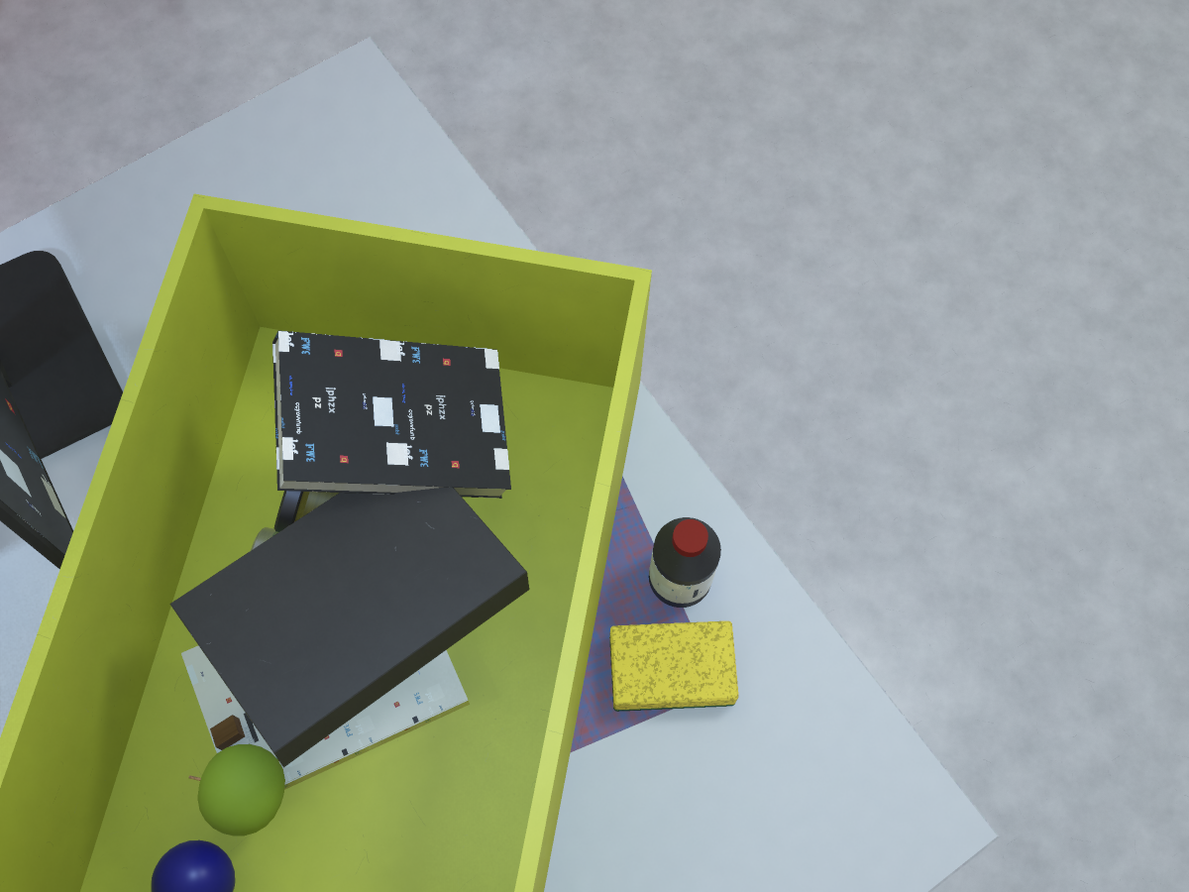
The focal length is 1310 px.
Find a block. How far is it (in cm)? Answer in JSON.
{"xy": [227, 732], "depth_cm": 113.1}
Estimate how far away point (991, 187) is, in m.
2.223
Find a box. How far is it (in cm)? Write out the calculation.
Location: (348, 608)
Edge pixels: (227, 685), (474, 512)
Span in the image = sqrt((474 - 227)**2 + (685 - 512)**2) = 302 px
Physical span ~ 23.3 cm
Depth = focal length * physical span / span in the image = 1310 * 23.3 / 302 = 101.1 cm
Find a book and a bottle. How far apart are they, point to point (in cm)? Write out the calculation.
Book: at (387, 416), depth ~ 108.0 cm
Bottle: at (684, 562), depth ~ 113.1 cm
Gap across the image ~ 27.7 cm
Depth gap = 113.1 - 108.0 = 5.1 cm
Distance = sqrt(gap across the image**2 + depth gap**2) = sqrt(27.7**2 + 5.1**2) = 28.2 cm
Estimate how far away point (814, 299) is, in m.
2.136
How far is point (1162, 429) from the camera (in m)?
2.055
